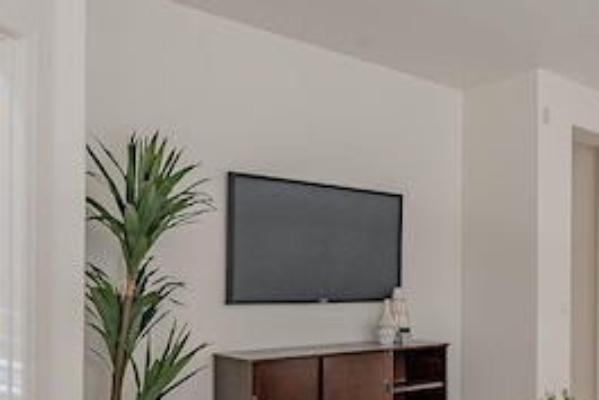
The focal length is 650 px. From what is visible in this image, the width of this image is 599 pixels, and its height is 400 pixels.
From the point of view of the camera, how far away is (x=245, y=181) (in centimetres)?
394

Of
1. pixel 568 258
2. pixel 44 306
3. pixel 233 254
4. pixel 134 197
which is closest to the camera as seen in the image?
pixel 44 306

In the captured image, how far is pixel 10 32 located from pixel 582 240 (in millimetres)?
4930

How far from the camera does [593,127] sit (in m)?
4.95

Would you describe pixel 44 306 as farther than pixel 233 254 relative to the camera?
No

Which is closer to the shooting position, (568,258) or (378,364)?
(378,364)

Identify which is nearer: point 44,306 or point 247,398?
point 44,306

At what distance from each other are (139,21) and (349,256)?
182 cm

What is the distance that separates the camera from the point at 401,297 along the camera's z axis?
4406 millimetres

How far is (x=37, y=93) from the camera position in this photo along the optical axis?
2.61 m

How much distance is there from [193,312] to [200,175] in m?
0.77

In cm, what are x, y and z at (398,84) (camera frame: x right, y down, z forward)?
(75, -82, 483)

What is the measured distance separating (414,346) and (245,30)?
7.20ft

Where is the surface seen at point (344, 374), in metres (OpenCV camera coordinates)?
(0.27, 1.02, 3.74)

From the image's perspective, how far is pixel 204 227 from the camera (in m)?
3.83

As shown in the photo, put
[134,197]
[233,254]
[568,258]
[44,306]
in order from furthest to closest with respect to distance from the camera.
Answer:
[568,258] → [233,254] → [134,197] → [44,306]

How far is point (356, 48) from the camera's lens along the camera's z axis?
14.5 ft

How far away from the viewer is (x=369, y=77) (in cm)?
469

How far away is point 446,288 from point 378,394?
52.7 inches

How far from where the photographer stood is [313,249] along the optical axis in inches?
165

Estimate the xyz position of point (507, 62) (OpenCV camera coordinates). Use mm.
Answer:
(1457, -948, 4485)

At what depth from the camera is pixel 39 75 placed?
2638 mm

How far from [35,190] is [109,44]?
1.35 m
